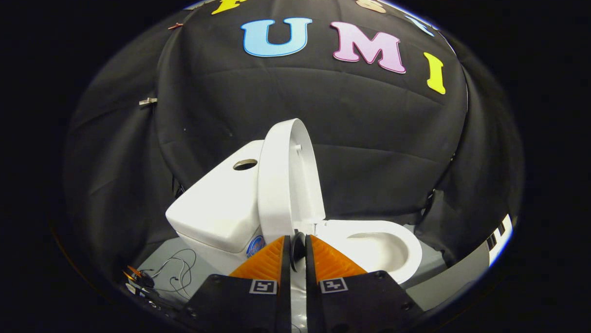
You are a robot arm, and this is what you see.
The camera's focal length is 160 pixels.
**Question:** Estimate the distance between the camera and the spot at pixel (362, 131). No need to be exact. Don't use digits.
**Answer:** sixty-six centimetres

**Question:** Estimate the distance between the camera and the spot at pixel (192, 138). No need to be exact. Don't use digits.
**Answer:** sixty-eight centimetres

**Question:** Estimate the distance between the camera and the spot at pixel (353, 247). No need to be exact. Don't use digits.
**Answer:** forty-nine centimetres

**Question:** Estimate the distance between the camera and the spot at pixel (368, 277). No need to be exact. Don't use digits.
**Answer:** six centimetres

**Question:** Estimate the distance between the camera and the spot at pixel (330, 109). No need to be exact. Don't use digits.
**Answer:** sixty-two centimetres

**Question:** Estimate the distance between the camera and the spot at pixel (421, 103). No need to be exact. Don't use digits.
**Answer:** fifty-five centimetres

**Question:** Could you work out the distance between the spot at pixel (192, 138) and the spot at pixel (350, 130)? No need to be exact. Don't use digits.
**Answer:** seventy-six centimetres

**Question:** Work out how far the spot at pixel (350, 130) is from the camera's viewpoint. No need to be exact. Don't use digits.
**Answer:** sixty-six centimetres

